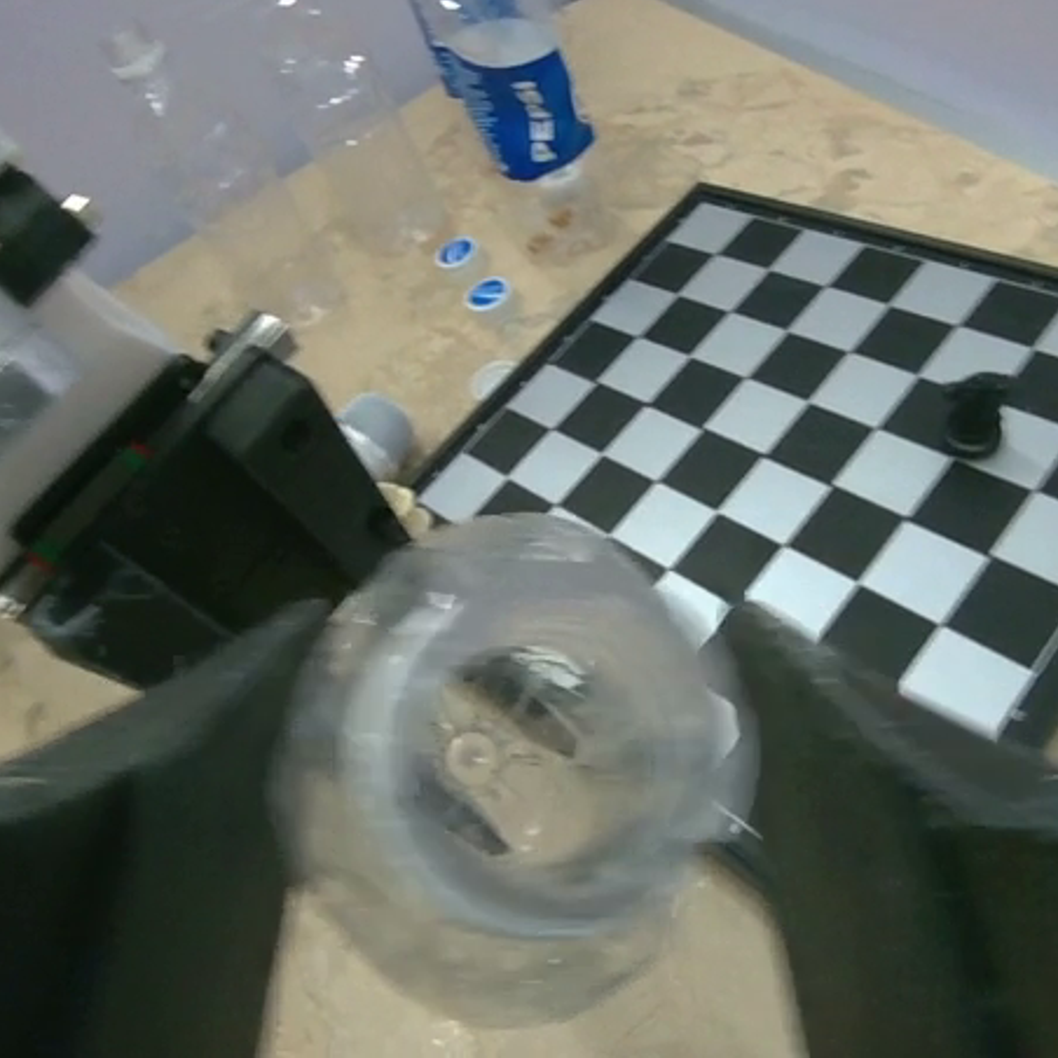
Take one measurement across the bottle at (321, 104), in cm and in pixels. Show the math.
Actual span ~ 6.3 cm
Opposite edges: (290, 121), (377, 75)
Apparent span = sqrt((377 - 290)**2 + (121 - 75)**2) = 98 px
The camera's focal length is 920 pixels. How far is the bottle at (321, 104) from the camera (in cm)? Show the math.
Depth = focal length * actual span / apparent span = 920 * 6.3 / 98 = 59.1 cm
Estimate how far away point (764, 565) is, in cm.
39.1
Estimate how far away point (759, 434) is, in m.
0.43
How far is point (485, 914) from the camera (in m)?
0.11
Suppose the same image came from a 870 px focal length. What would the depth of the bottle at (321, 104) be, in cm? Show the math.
Depth = focal length * actual span / apparent span = 870 * 6.3 / 98 = 55.9 cm
